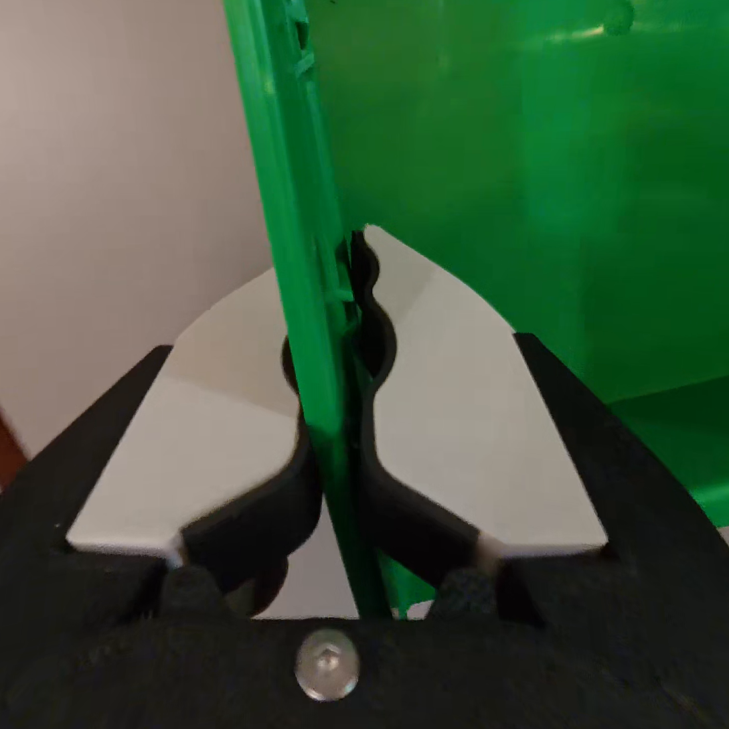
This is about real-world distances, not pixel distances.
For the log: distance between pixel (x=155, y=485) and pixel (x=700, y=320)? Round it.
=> 22 centimeters
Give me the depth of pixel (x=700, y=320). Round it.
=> 22 centimeters
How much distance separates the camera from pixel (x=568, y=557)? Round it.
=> 7 centimeters
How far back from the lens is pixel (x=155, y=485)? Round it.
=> 7 centimeters
